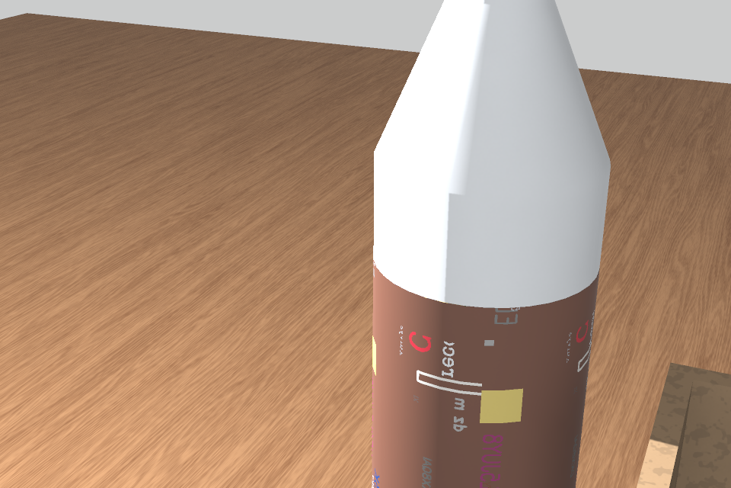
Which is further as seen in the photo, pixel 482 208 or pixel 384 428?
pixel 384 428

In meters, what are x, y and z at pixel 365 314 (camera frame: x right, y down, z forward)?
(-0.001, 0.172, 2.379)

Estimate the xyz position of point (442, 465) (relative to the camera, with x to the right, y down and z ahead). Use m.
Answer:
(0.025, 0.073, 0.323)

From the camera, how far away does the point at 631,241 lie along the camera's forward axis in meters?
2.793

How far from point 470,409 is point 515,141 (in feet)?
0.289

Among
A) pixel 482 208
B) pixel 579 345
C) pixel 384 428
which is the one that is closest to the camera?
pixel 482 208

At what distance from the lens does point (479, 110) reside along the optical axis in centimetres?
28.2

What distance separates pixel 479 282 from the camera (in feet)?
0.961

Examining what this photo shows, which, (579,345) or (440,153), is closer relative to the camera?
(440,153)

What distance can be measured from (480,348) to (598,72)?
14.916 feet

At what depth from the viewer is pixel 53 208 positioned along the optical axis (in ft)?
9.879

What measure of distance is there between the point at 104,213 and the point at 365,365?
1202mm

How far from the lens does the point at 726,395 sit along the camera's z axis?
12.31 inches

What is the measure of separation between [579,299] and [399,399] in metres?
0.068

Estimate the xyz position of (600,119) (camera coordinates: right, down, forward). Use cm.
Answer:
(94.5, -50.1, 391.4)

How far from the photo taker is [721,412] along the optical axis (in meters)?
0.316

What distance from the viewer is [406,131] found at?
0.973 feet

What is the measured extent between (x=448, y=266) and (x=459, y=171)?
3.0 cm

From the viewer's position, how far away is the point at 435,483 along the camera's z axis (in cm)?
32.7

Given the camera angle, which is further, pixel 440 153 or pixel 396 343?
pixel 396 343

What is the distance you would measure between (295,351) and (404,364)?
1914 millimetres

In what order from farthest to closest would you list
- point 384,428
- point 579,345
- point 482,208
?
point 384,428 → point 579,345 → point 482,208

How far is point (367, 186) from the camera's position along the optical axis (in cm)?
319.9
